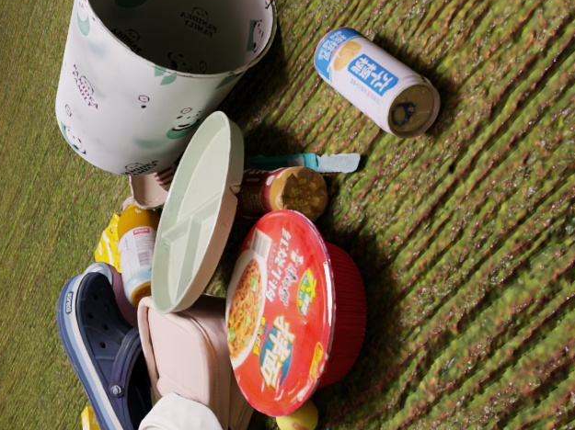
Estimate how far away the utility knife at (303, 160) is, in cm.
87.3
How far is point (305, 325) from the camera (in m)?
0.764
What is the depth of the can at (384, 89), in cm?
73.0
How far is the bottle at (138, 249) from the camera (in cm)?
114.7
